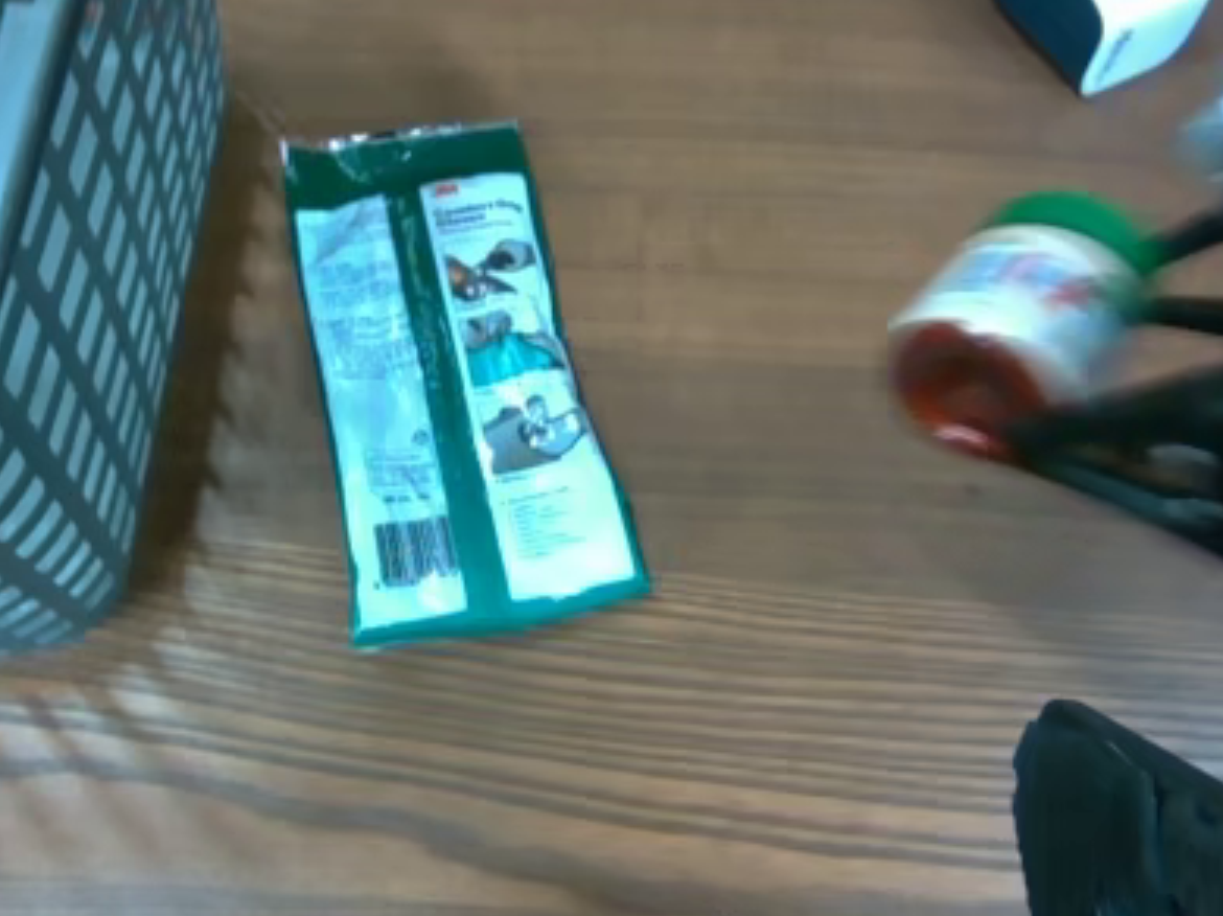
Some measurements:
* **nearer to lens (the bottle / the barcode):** The bottle.
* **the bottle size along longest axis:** 10cm.
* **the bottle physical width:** 6cm.
